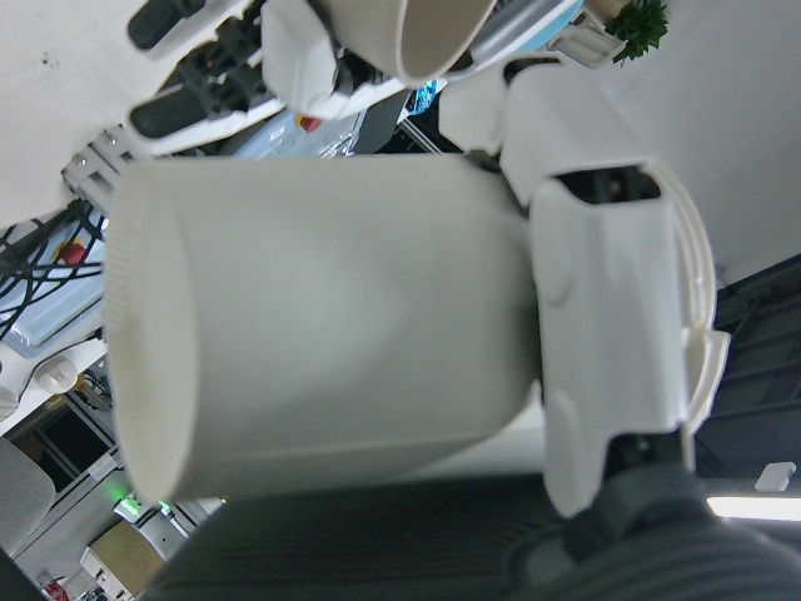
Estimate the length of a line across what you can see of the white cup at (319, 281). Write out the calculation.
True size ≈ 5.6 cm
Opposite edges: (315, 160), (326, 487)
Size in pixels = √((326 − 315)² + (487 − 160)²) = 327 px
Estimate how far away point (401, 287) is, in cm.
9.2
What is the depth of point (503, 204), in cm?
10.2
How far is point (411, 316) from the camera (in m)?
0.091
